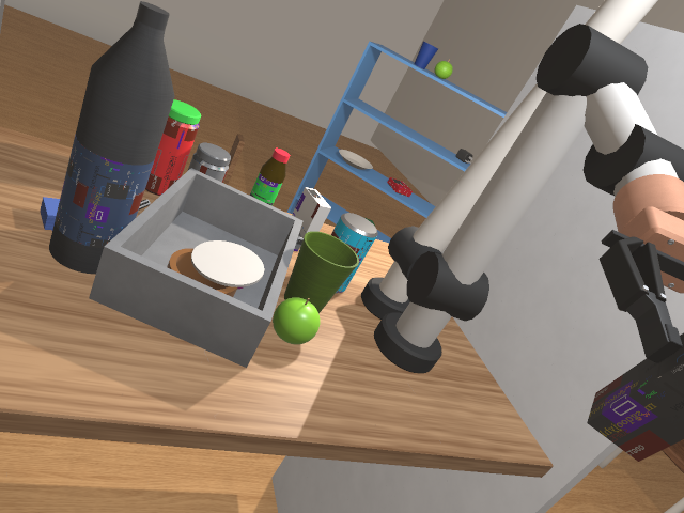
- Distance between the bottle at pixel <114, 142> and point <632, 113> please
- 22.3 inches
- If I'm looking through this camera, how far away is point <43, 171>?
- 28.9 inches
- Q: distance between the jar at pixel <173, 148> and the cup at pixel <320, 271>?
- 12.6 inches
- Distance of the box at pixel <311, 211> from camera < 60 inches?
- Yes
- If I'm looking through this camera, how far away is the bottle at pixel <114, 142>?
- 20.6 inches
